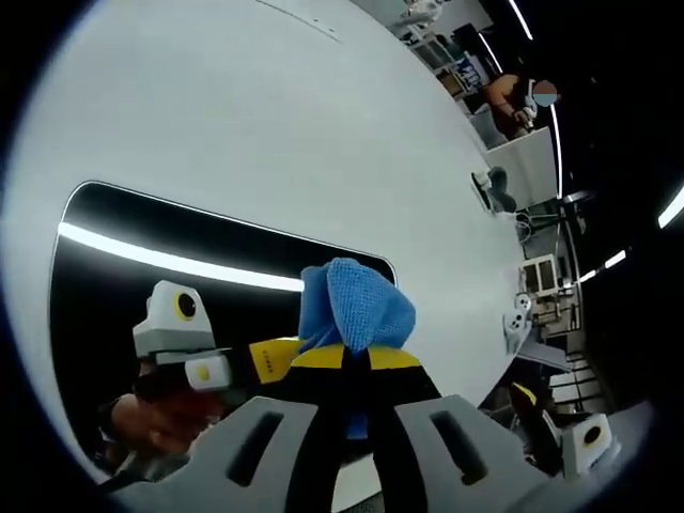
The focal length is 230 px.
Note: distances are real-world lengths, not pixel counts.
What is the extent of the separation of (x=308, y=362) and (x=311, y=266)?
6.0cm

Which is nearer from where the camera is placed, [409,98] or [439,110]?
[409,98]

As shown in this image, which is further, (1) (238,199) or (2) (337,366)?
(1) (238,199)

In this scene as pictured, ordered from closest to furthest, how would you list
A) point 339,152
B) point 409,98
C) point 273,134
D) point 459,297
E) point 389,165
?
1. point 273,134
2. point 339,152
3. point 389,165
4. point 459,297
5. point 409,98

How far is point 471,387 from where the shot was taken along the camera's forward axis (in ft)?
0.891

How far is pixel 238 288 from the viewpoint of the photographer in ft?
0.348

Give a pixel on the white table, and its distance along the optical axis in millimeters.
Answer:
(321, 118), 182 millimeters

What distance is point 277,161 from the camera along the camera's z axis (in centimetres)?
14.2

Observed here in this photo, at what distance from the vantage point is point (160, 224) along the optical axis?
0.270ft

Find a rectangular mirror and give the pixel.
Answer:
(159, 230)

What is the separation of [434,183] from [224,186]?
28.8 cm

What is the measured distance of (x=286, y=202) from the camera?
0.461 feet

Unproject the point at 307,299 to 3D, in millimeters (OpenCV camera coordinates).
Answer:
(-25, 27, 125)

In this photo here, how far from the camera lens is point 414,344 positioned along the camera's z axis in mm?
193

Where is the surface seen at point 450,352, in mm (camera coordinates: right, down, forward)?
(121, 122, 239)

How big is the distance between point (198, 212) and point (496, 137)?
167.9cm

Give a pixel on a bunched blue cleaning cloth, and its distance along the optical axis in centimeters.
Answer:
[358, 305], 12.0 centimeters

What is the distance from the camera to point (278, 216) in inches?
5.27

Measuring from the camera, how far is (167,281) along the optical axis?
0.079 metres

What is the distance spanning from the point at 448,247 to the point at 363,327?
0.718 ft
